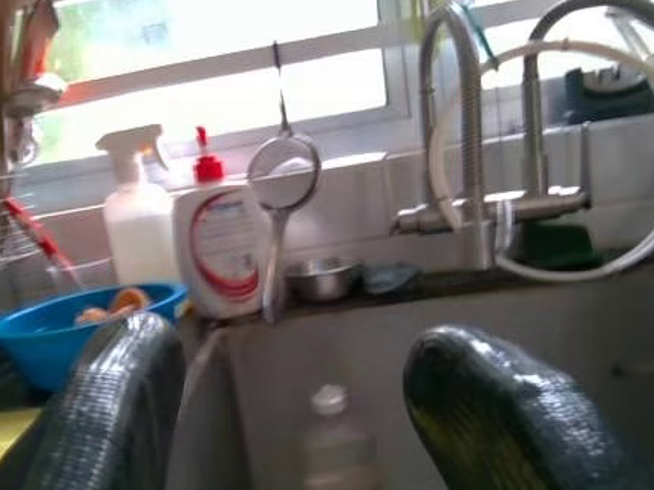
### How broad is the smaller steel bowl seen at (320, 280)?
About 7.0 cm

### Depth reading at the smaller steel bowl seen at (320, 280)?
About 60.6 cm

